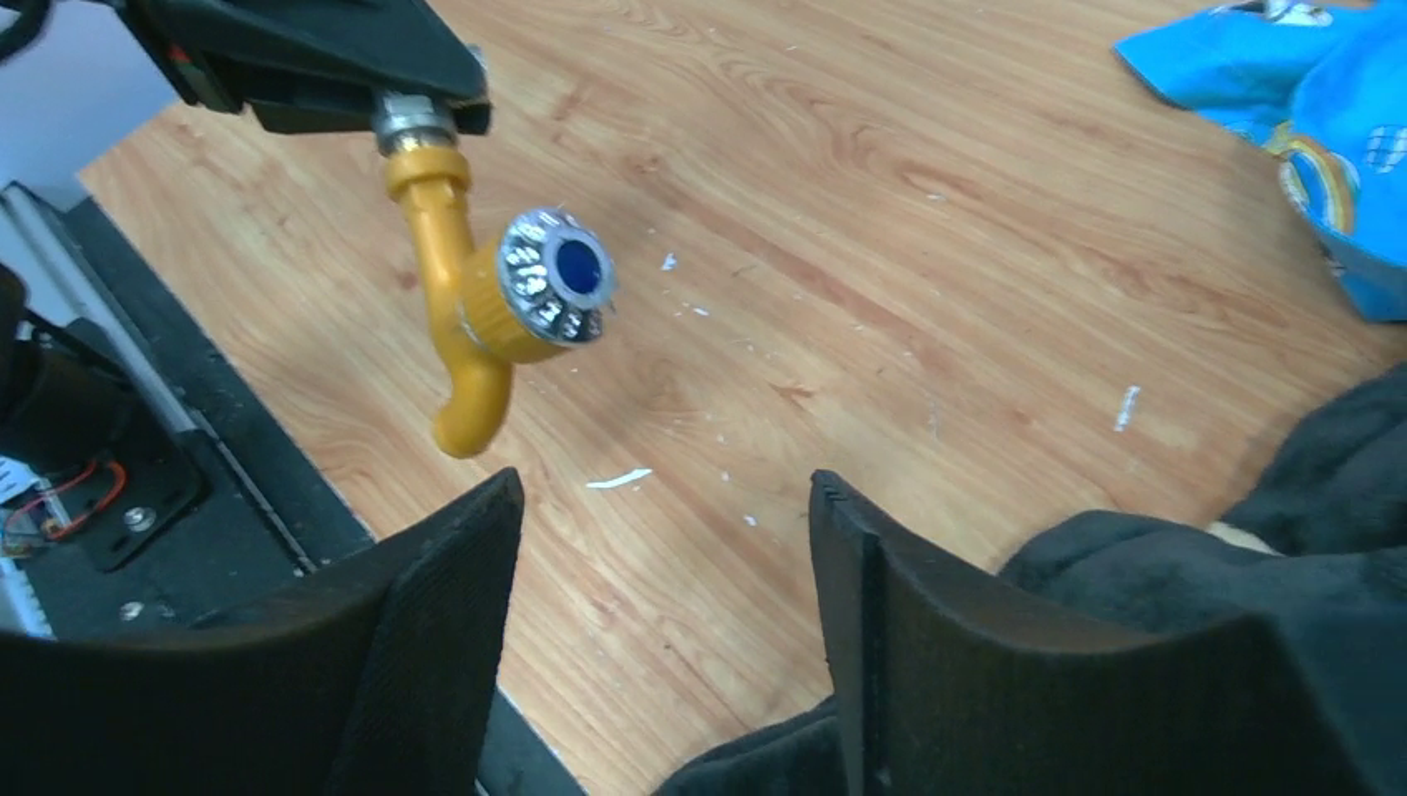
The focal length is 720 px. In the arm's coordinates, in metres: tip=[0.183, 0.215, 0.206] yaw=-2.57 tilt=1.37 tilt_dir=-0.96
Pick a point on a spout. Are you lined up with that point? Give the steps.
Spout: pixel (458, 340)
Going straight down, the gripper lands at: (762, 643)
Offset right in the picture ≈ -0.073 m
Offset up in the picture ≈ 0.062 m
Picture right, in the arm's axes = (cos(yaw), sin(yaw)) = (cos(-2.57), sin(-2.57)) = (-0.841, -0.541)
Picture up, in the arm's axes = (-sin(yaw), cos(yaw)) = (0.541, -0.841)
Move = offset right * picture right + offset up * picture up = -0.073 * (-0.841, -0.541) + 0.062 * (0.541, -0.841) = (0.095, -0.013) m
Goal = tip + move = (0.183, 0.215) + (0.095, -0.013) = (0.278, 0.202) m
Length of the move = sqrt(0.095^2 + (-0.013)^2) = 0.096 m
Lined up (within 0.02 m)? 0.096 >= 0.02, so no
